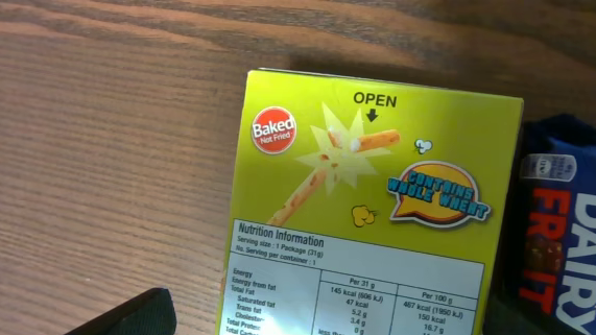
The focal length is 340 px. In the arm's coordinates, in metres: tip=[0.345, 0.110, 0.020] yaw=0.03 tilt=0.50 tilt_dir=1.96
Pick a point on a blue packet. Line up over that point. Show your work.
Blue packet: at (585, 163)
Going straight down, the gripper lands at: (329, 297)
Offset right in the picture: about 0.070 m
Offset up in the picture: about 0.042 m
Picture right, in the arm's axes = (cos(yaw), sin(yaw)) = (cos(0.03), sin(0.03)) = (1.000, 0.030)
Picture up, in the arm's axes = (-sin(yaw), cos(yaw)) = (-0.030, 1.000)
Move = offset right * picture right + offset up * picture up = 0.070 * (1.000, 0.030) + 0.042 * (-0.030, 1.000) = (0.069, 0.044) m
Target = tip + move = (0.345, 0.110) + (0.069, 0.044) = (0.414, 0.154) m
Distance to move = sqrt(0.069^2 + 0.044^2) = 0.082 m
Lined up already (within 0.02 m)? 0.082 >= 0.02, so no
